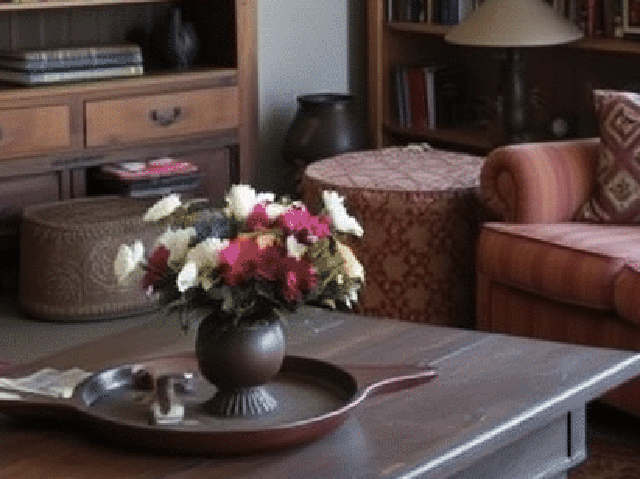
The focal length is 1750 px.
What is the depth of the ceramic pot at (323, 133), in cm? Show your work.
Opposite edges: (283, 140), (365, 140)
Actual size ≈ 29.0 cm
Size in the image = 365 − 283 = 82 px
Distance from the camera = focal length × actual size / size in the image = 1750 × 29.0 / 82 = 618.9 cm
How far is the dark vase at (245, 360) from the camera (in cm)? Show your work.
Opposite edges: (241, 323), (241, 417)
Actual size ≈ 15.6 cm
Size in the image = 417 − 323 = 94 px
Distance from the camera = focal length × actual size / size in the image = 1750 × 15.6 / 94 = 290.4 cm
